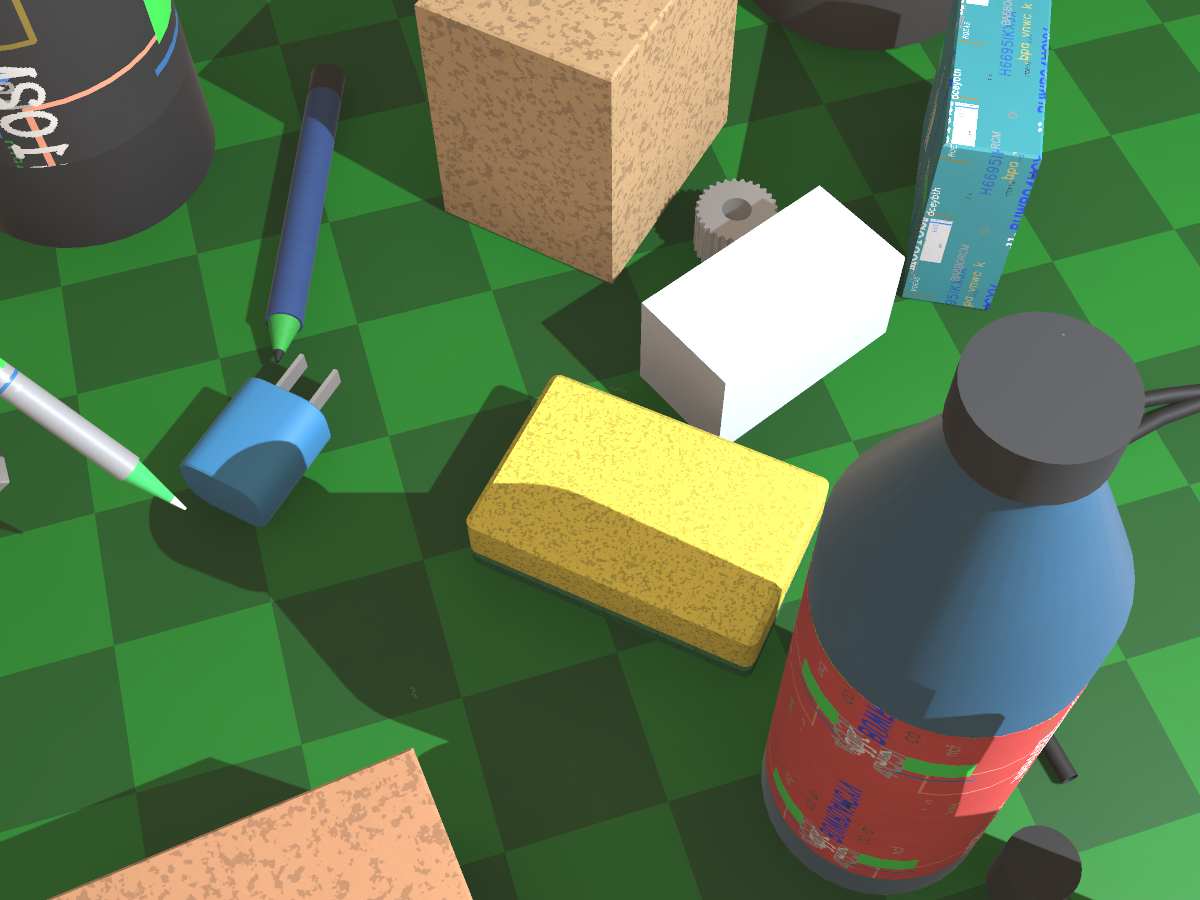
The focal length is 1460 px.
Compare the depth of the sponge near (648, 523) and the marker near (304, 208); which is closer to the camera?
the sponge
Is the distance from the camera to the bottle near (955, 608) greater than the distance to the gear near (729, 214)?
no
Tell me how far it is between the bottle near (955, 608) and the sponge near (648, 523). Round it. Write numbers in words.
sixteen centimetres
